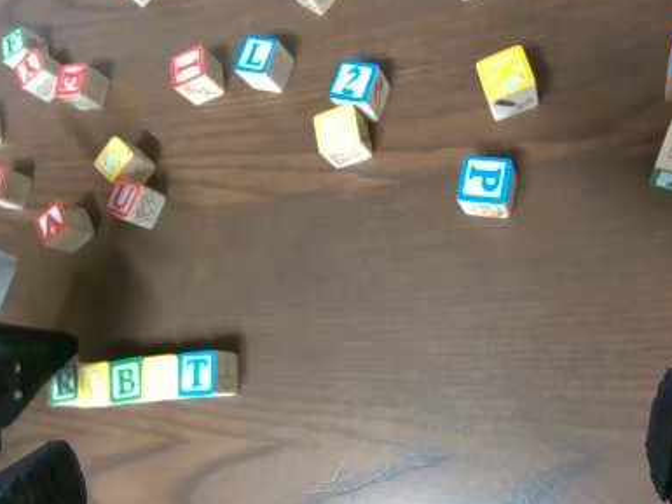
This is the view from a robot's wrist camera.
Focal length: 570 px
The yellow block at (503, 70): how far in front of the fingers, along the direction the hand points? roughly 30 centimetres
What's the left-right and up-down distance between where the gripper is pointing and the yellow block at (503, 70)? right by 9 centimetres, then up by 3 centimetres
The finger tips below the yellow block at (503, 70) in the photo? yes
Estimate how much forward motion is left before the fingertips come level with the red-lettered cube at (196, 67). roughly 40 centimetres
